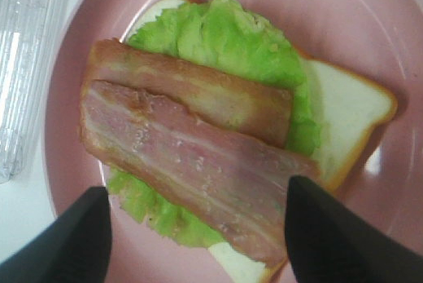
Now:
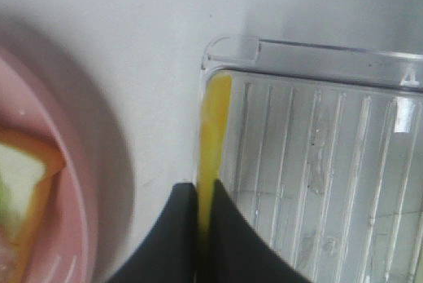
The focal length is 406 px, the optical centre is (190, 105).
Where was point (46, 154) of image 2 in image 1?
[389, 92]
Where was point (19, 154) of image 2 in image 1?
[356, 84]
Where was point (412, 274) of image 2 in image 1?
out of view
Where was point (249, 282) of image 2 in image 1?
on the gripper
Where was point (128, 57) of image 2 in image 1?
out of view
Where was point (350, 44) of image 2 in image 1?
out of view
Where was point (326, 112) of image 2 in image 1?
out of view
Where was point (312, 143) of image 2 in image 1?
out of view
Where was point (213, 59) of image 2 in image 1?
out of view
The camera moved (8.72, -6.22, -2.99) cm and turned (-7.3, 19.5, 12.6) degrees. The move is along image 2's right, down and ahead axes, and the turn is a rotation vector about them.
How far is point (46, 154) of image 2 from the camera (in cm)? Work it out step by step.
Match in image 1: (389, 92)
Lens distortion: small
With the camera's turn undone = (389, 92) rotated by (7.3, -19.5, -12.6) degrees = (228, 18)
Shift in x = 228 - 46 = 182 px
Pixels from centre = 228 - 190 = 38 px
Depth = (focal length × move right - pixels from centre × move ahead) / shift = (406 × 8.72 - 38 × (-2.99)) / 182 = (3540.32 - (-113.62)) / 182 = 3653.94 / 182 = 20.1 cm
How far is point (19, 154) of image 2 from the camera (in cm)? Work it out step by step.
Match in image 1: (356, 84)
Lens distortion: small
With the camera's turn undone = (356, 84) rotated by (7.3, -19.5, -12.6) degrees = (198, 15)
Shift in x = 198 - 19 = 179 px
Pixels from centre = 198 - 190 = 8 px
Depth = (focal length × move right - pixels from centre × move ahead) / shift = (406 × 8.72 - 8 × (-2.99)) / 179 = (3540.32 - (-23.92)) / 179 = 3564.24 / 179 = 19.9 cm
